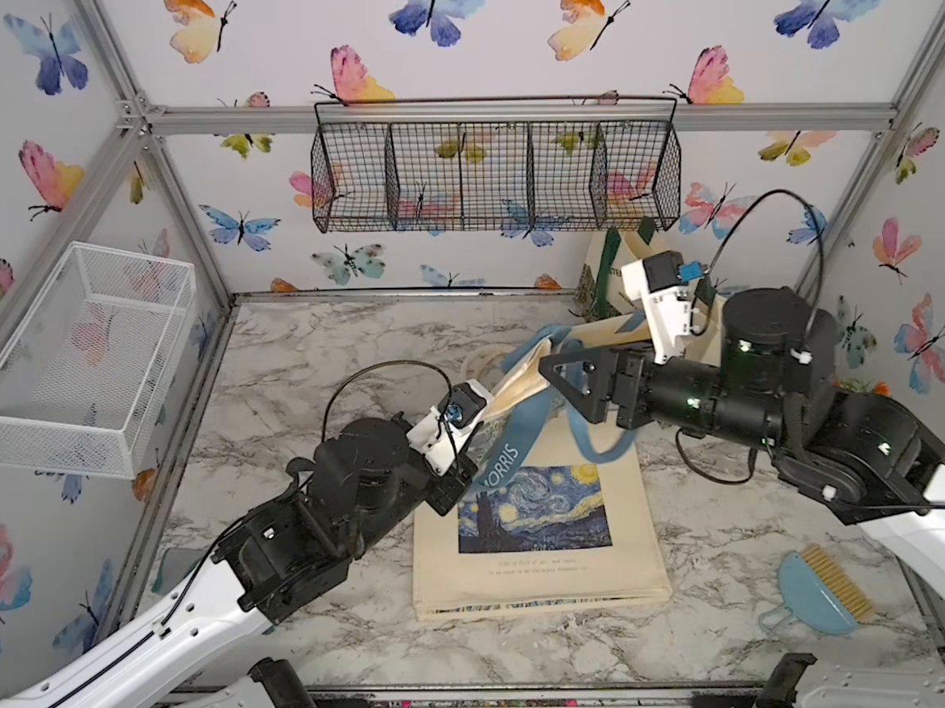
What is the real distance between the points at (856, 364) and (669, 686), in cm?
67.2
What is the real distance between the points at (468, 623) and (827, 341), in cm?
63.5
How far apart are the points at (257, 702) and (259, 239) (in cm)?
81.8
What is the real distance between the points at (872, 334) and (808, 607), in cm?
50.1
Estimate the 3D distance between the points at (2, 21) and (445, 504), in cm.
77.4
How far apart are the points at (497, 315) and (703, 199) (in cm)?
44.1
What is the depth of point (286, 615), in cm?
49.1
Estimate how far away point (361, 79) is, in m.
0.938
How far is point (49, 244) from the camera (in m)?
0.750
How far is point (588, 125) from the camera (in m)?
0.945
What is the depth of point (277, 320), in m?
1.204
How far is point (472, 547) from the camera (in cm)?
89.8
